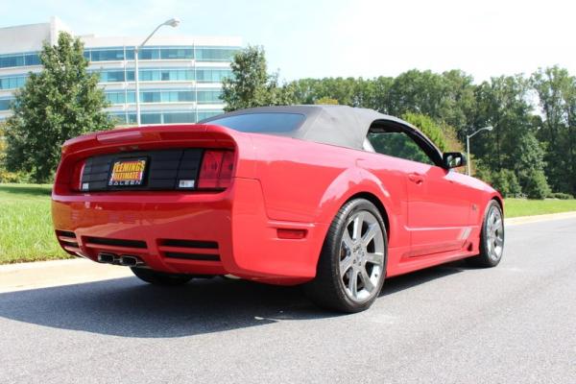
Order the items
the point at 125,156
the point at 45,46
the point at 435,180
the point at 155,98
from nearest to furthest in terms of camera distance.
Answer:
the point at 125,156 → the point at 435,180 → the point at 45,46 → the point at 155,98

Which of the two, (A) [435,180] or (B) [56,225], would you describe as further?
(A) [435,180]

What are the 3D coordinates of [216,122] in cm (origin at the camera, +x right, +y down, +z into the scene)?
(-59, -57, 450)

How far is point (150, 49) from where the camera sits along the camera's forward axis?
70000 millimetres

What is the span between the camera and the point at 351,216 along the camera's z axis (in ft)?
12.2

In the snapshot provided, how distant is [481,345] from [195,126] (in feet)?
6.76

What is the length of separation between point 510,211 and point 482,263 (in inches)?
579

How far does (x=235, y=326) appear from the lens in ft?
11.3

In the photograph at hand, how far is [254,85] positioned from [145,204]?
81.6 ft

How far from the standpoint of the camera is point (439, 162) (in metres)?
5.25

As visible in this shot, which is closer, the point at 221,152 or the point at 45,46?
the point at 221,152

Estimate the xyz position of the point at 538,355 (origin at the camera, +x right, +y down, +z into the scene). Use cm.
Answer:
(133, 87, 291)

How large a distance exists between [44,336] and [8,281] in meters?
1.98

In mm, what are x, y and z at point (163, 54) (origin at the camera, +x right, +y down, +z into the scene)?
(-15855, -17569, 69938)

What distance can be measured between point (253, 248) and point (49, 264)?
3.09m

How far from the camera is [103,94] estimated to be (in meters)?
29.3

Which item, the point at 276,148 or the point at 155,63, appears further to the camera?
the point at 155,63

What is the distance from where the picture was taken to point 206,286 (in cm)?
489

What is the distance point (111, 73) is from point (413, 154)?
70270 mm

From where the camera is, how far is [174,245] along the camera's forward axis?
3193 mm

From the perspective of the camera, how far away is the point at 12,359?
2.80 meters

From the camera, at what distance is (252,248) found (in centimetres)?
311

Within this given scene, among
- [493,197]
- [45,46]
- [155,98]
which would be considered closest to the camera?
[493,197]
